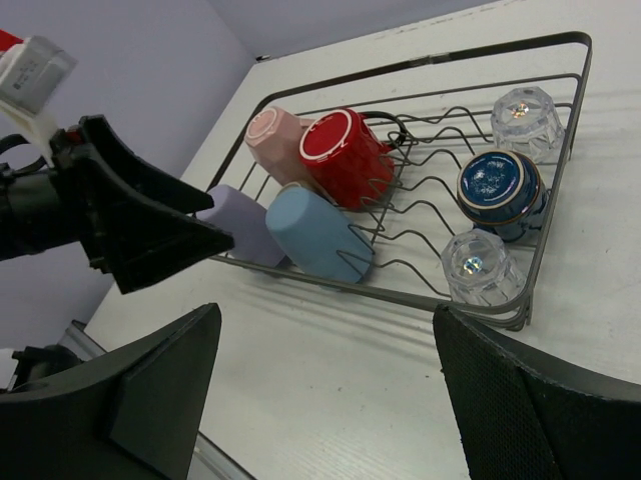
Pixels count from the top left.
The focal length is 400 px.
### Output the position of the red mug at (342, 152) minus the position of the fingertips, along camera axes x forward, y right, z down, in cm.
26.0, 1.5, -11.5

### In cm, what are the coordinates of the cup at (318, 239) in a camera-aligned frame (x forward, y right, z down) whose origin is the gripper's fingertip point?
22.2, -0.8, -2.4

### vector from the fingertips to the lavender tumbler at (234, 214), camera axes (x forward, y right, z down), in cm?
29.7, -10.5, -5.4

